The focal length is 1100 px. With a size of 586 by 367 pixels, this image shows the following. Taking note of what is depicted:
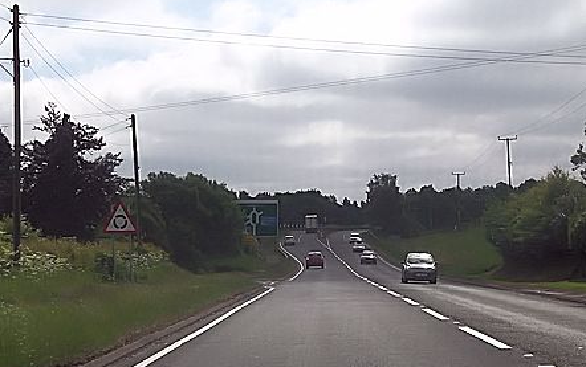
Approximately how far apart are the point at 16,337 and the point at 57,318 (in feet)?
12.9

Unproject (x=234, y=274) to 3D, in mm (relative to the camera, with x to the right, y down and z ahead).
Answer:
(-3822, 5928, 71330)

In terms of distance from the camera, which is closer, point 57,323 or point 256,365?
point 256,365

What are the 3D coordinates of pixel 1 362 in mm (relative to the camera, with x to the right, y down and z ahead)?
(-3712, 2282, 14126)

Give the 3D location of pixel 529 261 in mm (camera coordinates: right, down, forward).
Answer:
(15966, 5278, 73783)

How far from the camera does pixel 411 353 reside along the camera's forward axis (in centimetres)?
1696

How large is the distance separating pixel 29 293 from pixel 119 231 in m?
2.97

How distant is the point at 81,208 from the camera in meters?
57.4

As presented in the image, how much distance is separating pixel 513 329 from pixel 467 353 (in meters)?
5.51

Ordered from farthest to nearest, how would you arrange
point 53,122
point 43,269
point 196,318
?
point 53,122, point 43,269, point 196,318

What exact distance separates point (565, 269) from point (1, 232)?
35.9 meters

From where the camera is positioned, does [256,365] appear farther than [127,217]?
No

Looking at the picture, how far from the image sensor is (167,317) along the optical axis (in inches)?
1058

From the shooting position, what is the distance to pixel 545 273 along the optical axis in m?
68.9

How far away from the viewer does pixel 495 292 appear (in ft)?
151

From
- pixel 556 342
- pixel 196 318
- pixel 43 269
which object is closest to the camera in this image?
pixel 556 342

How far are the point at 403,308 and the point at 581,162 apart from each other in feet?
54.9

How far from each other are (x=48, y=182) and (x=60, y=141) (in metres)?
2.33

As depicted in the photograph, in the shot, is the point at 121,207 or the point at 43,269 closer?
the point at 121,207

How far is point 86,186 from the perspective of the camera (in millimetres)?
56658

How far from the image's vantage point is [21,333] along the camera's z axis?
650 inches

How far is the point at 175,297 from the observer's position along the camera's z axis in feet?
109

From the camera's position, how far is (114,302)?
86.1 ft
